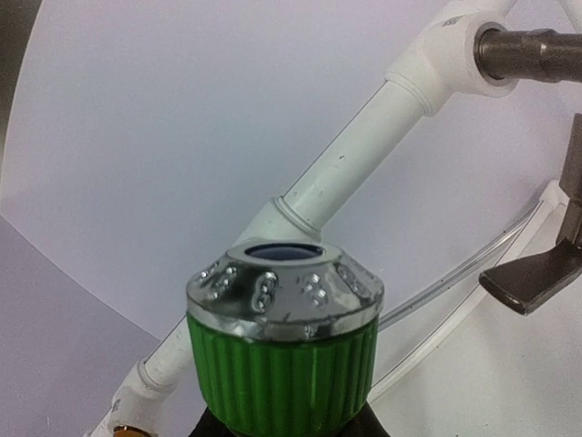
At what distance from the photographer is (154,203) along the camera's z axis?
0.57 meters

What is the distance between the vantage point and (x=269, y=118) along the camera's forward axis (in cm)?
45.3

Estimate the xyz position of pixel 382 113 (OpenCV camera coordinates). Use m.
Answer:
(0.047, -0.054, 0.153)

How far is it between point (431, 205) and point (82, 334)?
2.848 ft

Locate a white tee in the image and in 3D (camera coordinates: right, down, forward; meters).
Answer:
(274, 219), at (-0.009, 0.000, 0.171)

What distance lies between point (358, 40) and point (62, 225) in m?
0.75

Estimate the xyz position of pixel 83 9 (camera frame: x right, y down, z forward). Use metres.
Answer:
(-0.348, -0.353, 0.372)

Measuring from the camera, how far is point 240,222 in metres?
0.56

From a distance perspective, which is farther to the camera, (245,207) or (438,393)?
(245,207)

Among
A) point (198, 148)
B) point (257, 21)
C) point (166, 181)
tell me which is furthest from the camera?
point (166, 181)

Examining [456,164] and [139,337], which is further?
[139,337]

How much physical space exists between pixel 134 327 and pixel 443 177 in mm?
864

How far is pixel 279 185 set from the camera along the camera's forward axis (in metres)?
0.51

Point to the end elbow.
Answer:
(448, 52)

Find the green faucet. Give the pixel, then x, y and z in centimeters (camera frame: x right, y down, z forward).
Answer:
(283, 366), at (-0.1, 2.7, 5.4)

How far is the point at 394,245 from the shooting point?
54.4cm

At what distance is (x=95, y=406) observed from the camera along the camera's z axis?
22.75 inches

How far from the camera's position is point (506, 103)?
0.38 metres

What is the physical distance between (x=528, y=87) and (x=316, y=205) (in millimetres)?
441

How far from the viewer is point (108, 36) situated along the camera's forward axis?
399 millimetres
